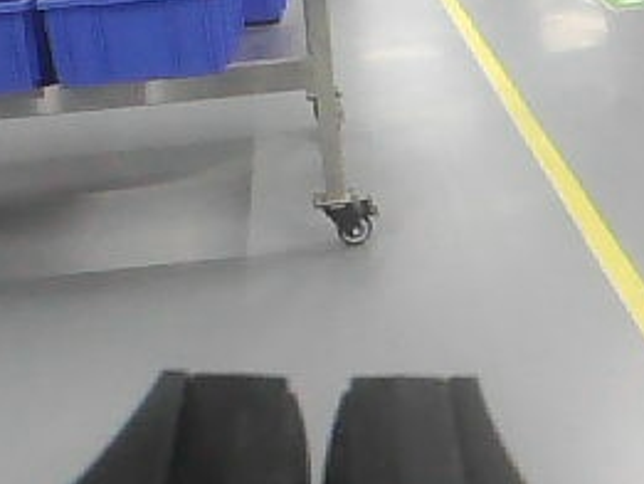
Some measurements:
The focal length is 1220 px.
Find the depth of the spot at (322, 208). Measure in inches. 97.2 in
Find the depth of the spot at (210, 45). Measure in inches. 89.5 in
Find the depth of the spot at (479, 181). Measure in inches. 106.7 in
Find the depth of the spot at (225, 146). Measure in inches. 121.4 in
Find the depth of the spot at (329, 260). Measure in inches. 94.7 in
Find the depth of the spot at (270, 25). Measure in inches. 103.2 in
